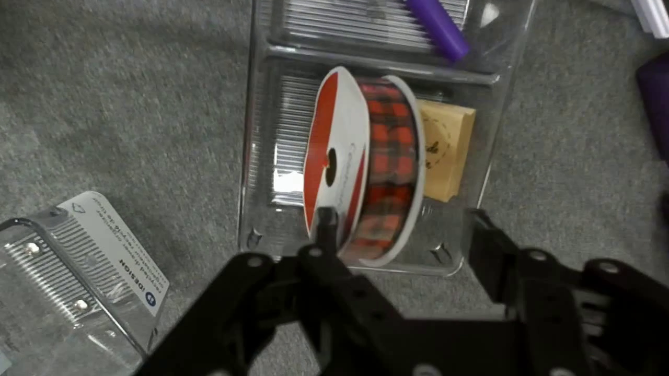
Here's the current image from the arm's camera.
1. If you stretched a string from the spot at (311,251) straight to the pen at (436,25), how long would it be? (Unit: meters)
0.151 meters
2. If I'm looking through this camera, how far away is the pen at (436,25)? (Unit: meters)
0.208 meters
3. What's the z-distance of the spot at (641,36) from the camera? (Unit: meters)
0.240 meters
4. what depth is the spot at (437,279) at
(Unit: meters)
0.290 meters
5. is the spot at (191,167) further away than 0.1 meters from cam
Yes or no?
Yes
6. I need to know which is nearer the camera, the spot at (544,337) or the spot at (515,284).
The spot at (544,337)
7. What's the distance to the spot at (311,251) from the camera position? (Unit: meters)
0.123 meters
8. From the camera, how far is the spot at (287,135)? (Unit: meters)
0.243 meters
